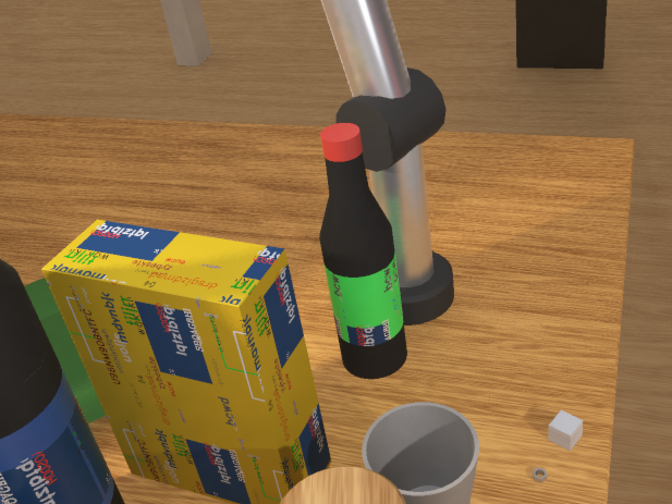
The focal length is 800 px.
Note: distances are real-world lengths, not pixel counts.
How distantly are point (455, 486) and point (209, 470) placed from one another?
0.642ft

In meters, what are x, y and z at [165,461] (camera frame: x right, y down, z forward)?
(-0.132, 0.161, 0.627)

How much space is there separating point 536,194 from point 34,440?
23.75 inches

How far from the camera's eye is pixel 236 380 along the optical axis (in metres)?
0.523

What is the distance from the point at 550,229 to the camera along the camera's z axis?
2.786ft

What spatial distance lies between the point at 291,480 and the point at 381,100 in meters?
0.299

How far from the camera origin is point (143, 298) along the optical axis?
1.680 ft

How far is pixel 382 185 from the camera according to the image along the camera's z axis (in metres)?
0.688

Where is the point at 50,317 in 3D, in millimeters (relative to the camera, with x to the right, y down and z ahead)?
(-296, 67, 843)

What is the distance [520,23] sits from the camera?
8.938 feet

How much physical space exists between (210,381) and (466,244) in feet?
1.296

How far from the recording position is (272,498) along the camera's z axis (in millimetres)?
594

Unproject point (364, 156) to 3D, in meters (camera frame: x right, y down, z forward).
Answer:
(0.024, -0.080, 0.667)

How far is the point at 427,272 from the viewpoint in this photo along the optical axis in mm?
748

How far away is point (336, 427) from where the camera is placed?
671mm

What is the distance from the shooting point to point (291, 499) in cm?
48.1

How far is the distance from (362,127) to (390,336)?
18.0cm

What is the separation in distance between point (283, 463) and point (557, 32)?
2.453m
